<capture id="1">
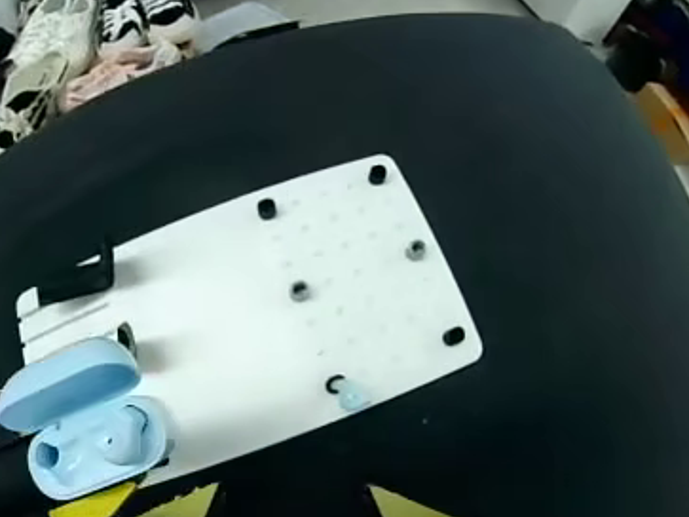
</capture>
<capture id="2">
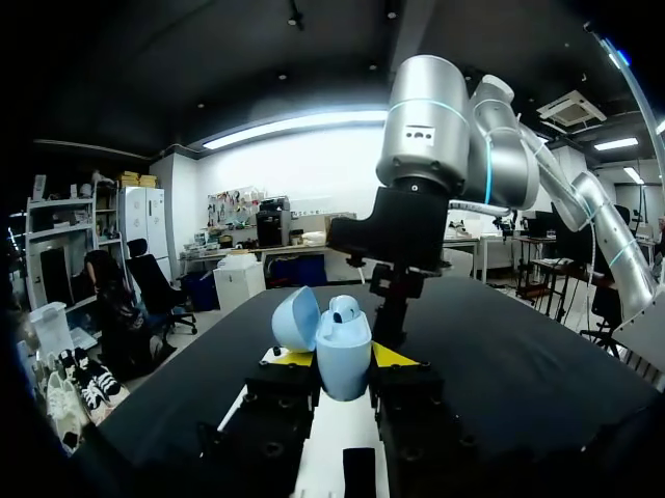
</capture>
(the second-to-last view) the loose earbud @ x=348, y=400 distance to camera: 22.0 centimetres
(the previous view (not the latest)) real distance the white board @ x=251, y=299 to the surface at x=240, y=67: 22.2 centimetres
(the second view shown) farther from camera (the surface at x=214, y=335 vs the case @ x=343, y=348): the surface at x=214, y=335
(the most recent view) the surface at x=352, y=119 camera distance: 255.1 centimetres
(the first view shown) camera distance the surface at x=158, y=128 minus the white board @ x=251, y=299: 5.4 centimetres
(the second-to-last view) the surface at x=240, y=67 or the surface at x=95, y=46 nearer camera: the surface at x=240, y=67
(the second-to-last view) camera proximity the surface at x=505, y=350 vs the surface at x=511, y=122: the surface at x=505, y=350
